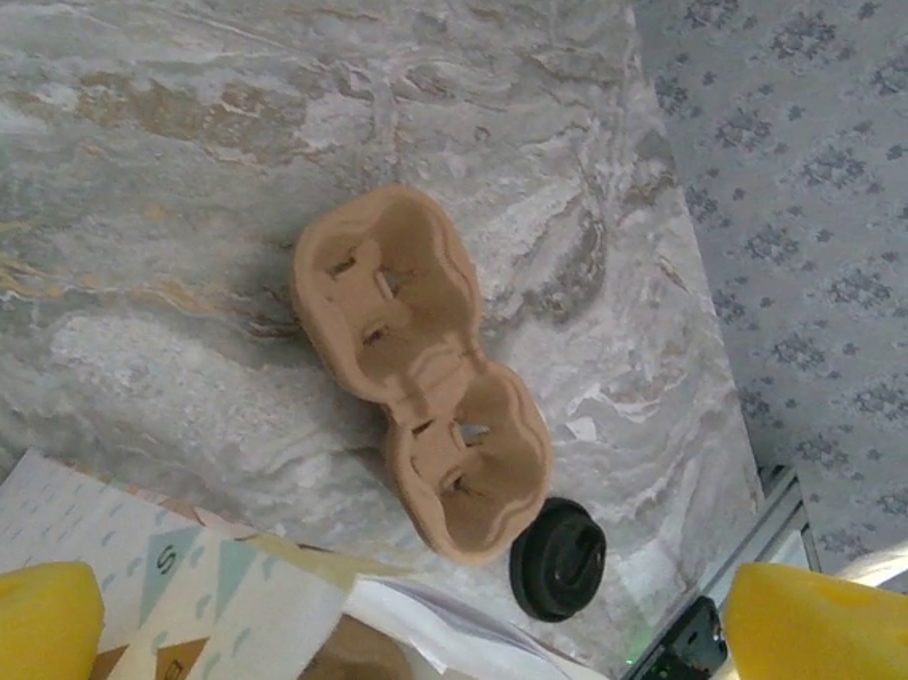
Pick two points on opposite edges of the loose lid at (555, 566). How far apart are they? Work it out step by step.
Real size ≈ 8.2 cm
Opposite edges: (523, 609), (592, 519)
Size in the image = √((592 - 523)² + (609 - 519)²) = 113 px
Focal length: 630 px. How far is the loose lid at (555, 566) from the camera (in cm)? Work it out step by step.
Depth = focal length · real size / size in the image = 630 · 8.2 / 113 = 45.7 cm
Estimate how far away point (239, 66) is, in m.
0.34
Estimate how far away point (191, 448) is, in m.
0.32
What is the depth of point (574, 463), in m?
0.48
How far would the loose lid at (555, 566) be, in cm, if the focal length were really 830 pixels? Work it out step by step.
Depth = focal length · real size / size in the image = 830 · 8.2 / 113 = 60.2 cm
